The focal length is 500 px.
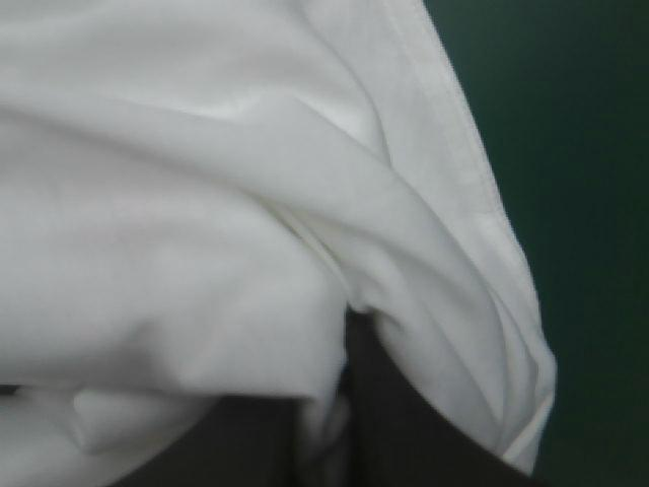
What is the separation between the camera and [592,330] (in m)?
0.184

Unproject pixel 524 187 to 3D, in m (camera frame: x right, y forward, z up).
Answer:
(0.070, 0.172, 0.011)

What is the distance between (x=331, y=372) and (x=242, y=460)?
3.8cm

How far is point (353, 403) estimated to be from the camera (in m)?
0.083

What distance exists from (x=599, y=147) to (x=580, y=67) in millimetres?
29

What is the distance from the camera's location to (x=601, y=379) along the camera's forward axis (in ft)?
0.615

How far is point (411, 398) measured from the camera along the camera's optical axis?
0.081m

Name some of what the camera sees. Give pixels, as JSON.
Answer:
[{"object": "T-shirt", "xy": [203, 203]}]

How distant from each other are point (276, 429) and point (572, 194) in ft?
0.480

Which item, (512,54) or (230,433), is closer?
(230,433)

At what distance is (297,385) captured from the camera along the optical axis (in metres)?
0.088

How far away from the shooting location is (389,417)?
0.247 ft

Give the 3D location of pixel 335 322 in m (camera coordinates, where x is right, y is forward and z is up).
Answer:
(0.003, 0.105, -0.022)

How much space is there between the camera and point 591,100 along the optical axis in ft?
0.572

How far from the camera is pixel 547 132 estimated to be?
17.2 centimetres

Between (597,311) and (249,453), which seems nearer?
(249,453)

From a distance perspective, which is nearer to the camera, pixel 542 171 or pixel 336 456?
pixel 336 456

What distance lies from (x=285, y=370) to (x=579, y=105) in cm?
14.3
